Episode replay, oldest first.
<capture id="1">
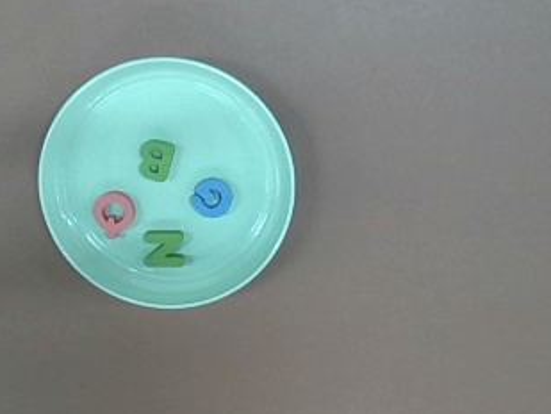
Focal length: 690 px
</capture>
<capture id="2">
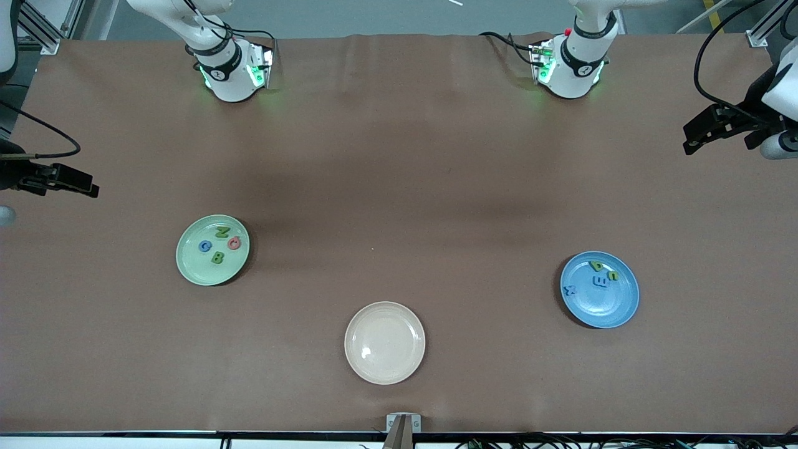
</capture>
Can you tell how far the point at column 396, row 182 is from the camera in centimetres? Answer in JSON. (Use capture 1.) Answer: {"value_cm": 56.1}
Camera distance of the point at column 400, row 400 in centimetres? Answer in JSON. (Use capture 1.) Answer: {"value_cm": 60.5}
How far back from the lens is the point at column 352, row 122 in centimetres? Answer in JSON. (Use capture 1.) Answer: {"value_cm": 54.9}
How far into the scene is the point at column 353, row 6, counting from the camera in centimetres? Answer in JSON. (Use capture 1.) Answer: {"value_cm": 52.8}
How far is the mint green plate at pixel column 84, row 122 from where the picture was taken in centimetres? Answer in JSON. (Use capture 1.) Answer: {"value_cm": 53.5}
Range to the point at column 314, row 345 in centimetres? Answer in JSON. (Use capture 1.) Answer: {"value_cm": 59.2}
